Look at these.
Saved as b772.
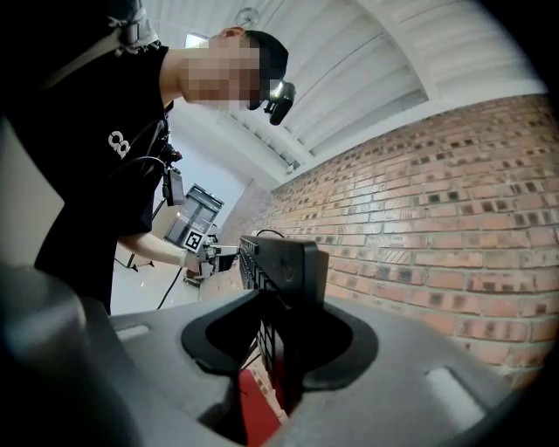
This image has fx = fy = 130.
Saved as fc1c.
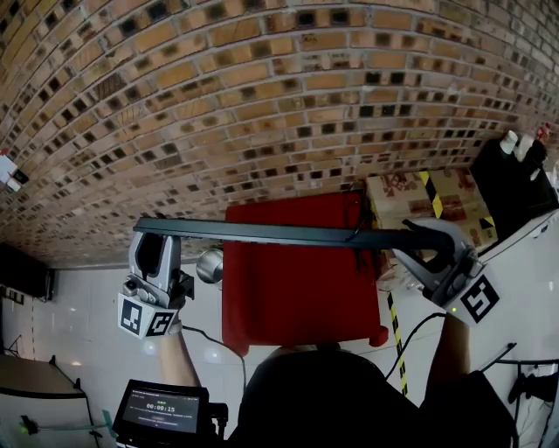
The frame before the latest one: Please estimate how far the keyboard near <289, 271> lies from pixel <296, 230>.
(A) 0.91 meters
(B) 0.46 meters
A
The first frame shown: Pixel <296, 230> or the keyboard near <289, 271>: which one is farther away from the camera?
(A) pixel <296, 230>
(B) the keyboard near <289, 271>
A
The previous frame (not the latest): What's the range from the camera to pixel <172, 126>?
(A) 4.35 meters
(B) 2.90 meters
B
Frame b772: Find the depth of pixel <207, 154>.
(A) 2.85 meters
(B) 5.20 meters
B
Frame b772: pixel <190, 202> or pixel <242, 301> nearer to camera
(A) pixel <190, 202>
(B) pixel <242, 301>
B
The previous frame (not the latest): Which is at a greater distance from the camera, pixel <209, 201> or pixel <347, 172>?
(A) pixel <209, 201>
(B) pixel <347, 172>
A
